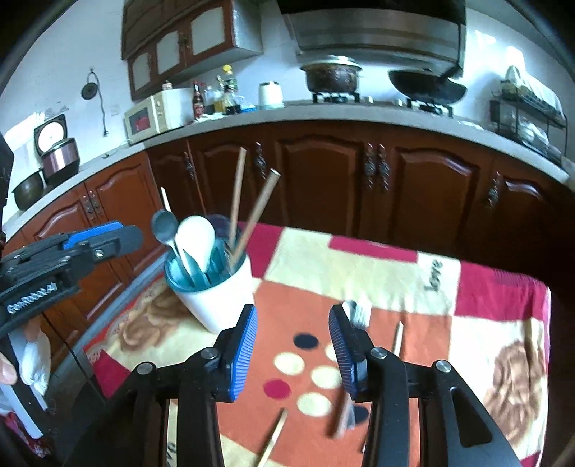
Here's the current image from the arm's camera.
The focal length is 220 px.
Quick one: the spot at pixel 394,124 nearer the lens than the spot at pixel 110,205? yes
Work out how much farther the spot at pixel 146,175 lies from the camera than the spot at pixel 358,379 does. 95.6 centimeters
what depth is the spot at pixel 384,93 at 83.4 centimeters
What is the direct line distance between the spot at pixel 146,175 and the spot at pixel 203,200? 43.5 centimeters
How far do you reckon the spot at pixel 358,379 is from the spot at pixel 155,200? 140.0 centimeters
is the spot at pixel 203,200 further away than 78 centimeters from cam yes
